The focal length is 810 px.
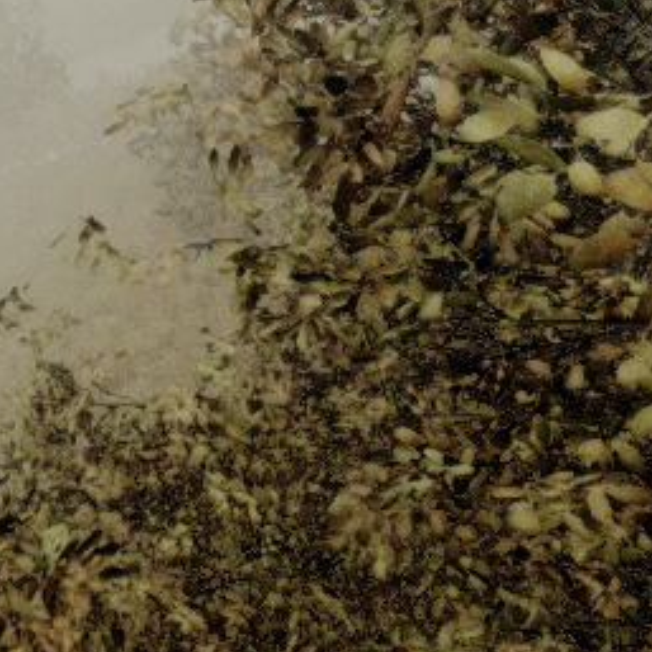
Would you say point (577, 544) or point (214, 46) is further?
point (214, 46)

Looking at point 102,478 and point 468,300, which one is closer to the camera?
point 468,300

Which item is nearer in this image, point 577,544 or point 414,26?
point 414,26

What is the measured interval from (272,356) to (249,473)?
0.97 meters

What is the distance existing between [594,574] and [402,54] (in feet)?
10.8

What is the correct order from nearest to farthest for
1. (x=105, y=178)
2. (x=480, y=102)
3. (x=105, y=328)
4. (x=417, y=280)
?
(x=480, y=102), (x=417, y=280), (x=105, y=328), (x=105, y=178)

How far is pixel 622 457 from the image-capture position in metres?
4.03

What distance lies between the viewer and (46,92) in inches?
932

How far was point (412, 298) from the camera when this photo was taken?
412 centimetres

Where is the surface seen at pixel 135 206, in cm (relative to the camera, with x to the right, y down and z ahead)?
(-458, -289, 1887)

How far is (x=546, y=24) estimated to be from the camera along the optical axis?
217 centimetres

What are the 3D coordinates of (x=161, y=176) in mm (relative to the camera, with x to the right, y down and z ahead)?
(-3234, -2956, 15404)

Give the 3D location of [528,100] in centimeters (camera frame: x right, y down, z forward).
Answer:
(65, -77, 285)

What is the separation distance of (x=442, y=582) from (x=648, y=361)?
4.42m

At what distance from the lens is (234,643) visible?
4851 mm

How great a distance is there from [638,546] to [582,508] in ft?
7.60

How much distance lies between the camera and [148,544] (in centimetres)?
449

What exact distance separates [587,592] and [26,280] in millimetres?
14414

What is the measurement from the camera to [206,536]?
5239mm

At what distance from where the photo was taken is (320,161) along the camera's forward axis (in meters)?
3.05

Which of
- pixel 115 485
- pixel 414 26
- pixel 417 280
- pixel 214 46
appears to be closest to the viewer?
pixel 414 26

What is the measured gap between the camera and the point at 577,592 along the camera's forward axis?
4952mm

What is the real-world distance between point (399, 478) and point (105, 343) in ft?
35.0
